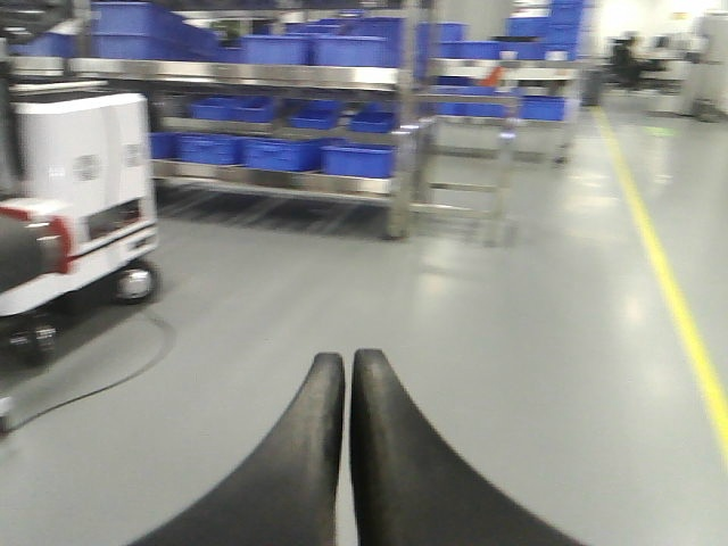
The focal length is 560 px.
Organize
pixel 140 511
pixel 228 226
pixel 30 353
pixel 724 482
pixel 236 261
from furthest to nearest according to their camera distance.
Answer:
pixel 228 226
pixel 236 261
pixel 30 353
pixel 724 482
pixel 140 511

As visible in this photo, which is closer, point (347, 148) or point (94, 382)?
point (94, 382)

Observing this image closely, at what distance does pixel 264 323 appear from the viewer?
7.064 feet

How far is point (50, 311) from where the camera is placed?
81.75 inches

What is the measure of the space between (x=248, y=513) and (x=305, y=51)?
2973 mm

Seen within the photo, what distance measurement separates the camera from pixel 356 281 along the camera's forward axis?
2546 mm

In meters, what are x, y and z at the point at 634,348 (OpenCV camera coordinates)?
(1.010, 0.360, 2.025)

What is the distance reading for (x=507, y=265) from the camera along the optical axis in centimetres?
275.8

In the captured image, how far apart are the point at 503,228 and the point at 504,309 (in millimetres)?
1115

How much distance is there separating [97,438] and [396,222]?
6.307ft

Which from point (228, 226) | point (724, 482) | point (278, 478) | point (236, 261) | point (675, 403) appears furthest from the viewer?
point (228, 226)

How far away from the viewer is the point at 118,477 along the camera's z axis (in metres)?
1.389

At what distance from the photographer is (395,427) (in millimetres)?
88

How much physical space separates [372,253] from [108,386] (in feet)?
4.904

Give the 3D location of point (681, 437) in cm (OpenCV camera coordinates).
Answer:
(91.4, 52.4, 156.7)

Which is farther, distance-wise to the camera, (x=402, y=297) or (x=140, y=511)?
(x=402, y=297)

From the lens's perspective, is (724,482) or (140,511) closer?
(140,511)

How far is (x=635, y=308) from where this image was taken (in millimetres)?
2326

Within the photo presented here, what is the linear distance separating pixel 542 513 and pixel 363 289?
4.348 ft

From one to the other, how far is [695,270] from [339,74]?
197.0cm

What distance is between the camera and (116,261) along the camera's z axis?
83.39 inches

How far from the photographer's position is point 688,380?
1.834 m

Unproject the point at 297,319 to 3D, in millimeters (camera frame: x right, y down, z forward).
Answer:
(-209, 278, 2191)
